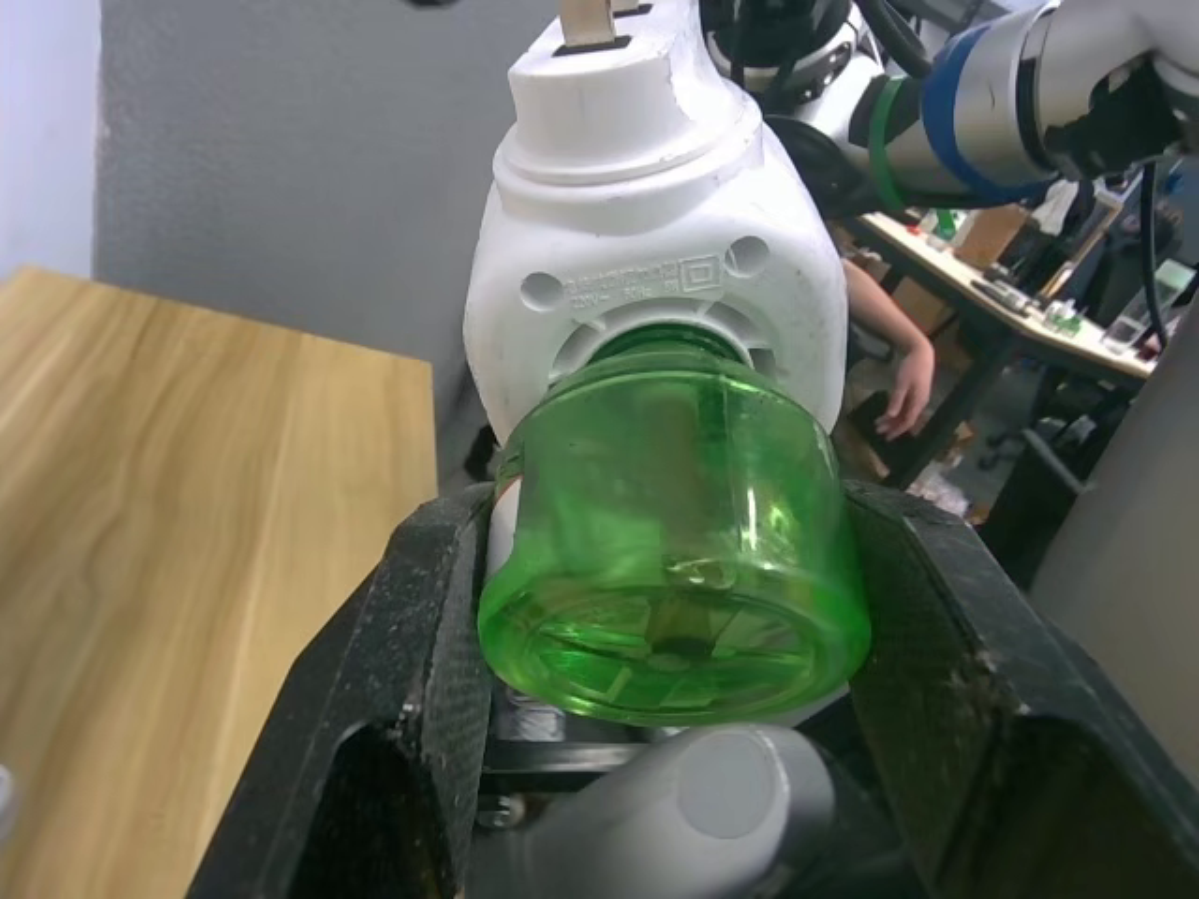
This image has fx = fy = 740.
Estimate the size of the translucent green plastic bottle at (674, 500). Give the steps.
Actual size ≈ 4.9 cm
Edges: (674, 326), (674, 723)
Size in the image = 723 - 326 = 397 px
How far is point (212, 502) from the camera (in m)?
0.407
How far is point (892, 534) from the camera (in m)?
0.075
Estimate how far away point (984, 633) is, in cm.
6.2
